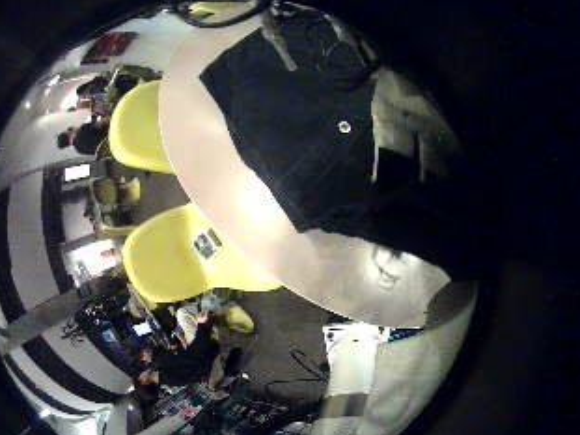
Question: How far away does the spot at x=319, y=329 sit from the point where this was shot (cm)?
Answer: ~104.0cm

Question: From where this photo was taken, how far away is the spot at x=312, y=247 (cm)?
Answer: ~16.8cm

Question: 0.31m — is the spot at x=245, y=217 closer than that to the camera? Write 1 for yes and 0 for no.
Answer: 1

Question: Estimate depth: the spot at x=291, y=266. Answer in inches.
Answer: ~7.0in

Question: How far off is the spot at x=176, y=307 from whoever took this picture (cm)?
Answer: ~131.2cm

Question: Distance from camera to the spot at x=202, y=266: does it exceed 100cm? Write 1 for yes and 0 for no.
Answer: 0

